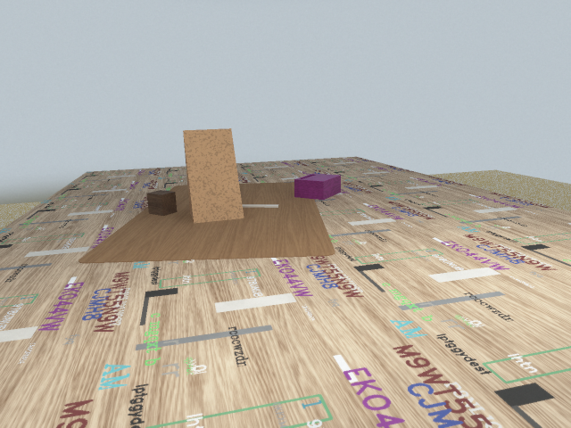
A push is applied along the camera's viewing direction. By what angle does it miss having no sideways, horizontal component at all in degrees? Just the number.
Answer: 76
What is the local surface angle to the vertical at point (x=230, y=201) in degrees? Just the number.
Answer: 27
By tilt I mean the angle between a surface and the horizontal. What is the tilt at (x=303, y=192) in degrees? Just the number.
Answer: 90
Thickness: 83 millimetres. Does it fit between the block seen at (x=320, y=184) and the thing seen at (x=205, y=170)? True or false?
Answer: true
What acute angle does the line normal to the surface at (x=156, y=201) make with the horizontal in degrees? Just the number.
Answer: 0
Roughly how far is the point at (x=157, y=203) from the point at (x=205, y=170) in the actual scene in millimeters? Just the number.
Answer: 134
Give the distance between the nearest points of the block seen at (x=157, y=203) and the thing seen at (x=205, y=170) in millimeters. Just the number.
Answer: 33
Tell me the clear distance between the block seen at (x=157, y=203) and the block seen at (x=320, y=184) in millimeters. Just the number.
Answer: 294
